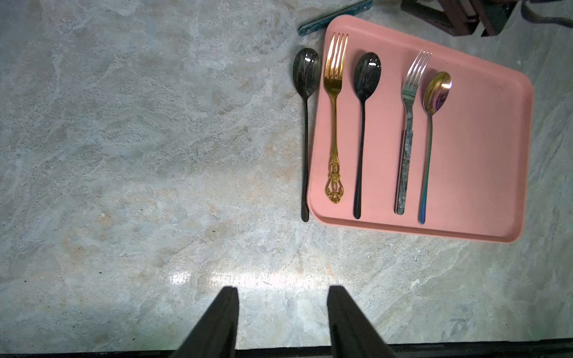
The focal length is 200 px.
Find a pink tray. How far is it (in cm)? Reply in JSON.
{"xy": [480, 139], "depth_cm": 33.3}
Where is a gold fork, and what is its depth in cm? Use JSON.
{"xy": [334, 117], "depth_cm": 27.9}
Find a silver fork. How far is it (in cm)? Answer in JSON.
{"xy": [408, 124], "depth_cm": 30.1}
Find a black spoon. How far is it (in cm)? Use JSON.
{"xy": [361, 133], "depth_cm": 29.0}
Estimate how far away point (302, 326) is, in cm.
26.9
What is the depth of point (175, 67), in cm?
24.6
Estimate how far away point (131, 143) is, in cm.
23.5
